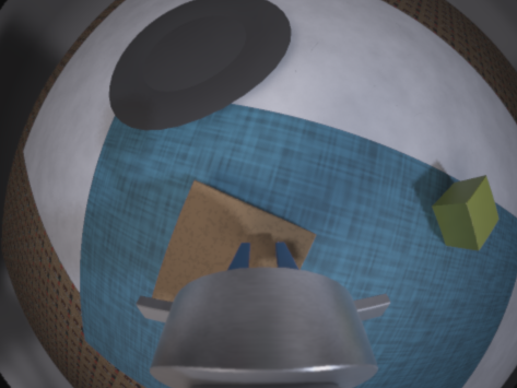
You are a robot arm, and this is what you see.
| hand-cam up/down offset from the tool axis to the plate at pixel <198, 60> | Up 5 inches. |
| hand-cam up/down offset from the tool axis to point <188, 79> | Up 4 inches. |
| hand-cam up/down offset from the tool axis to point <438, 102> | Up 4 inches. |
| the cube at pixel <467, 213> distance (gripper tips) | 6 inches. |
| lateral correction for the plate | Left 3 inches. |
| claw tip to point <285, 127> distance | 4 inches. |
